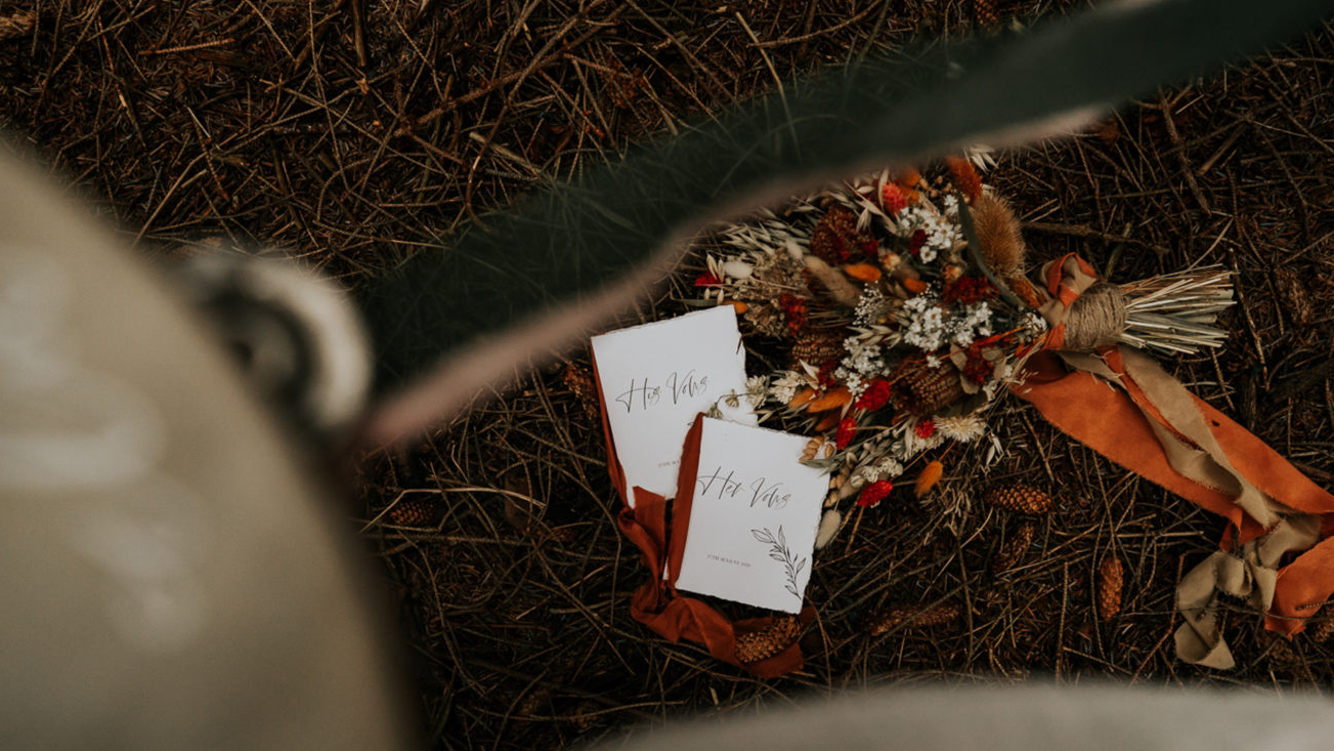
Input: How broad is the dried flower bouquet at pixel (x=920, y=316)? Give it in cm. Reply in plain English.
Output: For the dried flower bouquet at pixel (x=920, y=316), the width is 21.6 centimetres.
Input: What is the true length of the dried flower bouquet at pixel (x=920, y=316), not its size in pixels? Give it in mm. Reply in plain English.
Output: The physical length of the dried flower bouquet at pixel (x=920, y=316) comes to roughly 364 millimetres.
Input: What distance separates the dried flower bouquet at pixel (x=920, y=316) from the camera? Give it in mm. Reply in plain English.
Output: The distance from the camera to the dried flower bouquet at pixel (x=920, y=316) is 602 millimetres.
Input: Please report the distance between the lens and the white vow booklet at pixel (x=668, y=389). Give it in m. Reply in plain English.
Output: Looking through the camera, the white vow booklet at pixel (x=668, y=389) is about 0.667 metres away.
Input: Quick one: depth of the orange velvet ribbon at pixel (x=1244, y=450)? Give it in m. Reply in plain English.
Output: From where the picture was taken, the orange velvet ribbon at pixel (x=1244, y=450) is about 0.674 metres away.
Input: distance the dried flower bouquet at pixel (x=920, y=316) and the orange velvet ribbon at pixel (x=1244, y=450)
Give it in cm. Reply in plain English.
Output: A string stretched from the dried flower bouquet at pixel (x=920, y=316) to the orange velvet ribbon at pixel (x=1244, y=450) would measure 28.0 centimetres.
